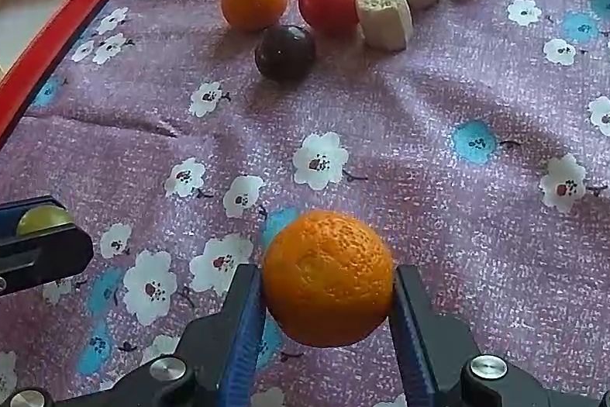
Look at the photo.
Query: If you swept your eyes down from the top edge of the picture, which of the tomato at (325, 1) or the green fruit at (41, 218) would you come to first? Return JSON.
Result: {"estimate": "the tomato"}
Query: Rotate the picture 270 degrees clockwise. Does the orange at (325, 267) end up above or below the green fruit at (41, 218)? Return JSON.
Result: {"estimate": "above"}
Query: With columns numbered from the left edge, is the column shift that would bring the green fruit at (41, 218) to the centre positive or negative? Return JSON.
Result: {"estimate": "positive"}
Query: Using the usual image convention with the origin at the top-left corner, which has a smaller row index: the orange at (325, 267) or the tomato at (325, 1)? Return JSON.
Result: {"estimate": "the tomato"}
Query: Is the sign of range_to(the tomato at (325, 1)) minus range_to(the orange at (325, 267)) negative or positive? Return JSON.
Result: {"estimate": "positive"}
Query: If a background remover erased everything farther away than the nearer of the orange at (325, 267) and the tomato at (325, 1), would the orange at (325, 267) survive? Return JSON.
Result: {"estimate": "yes"}
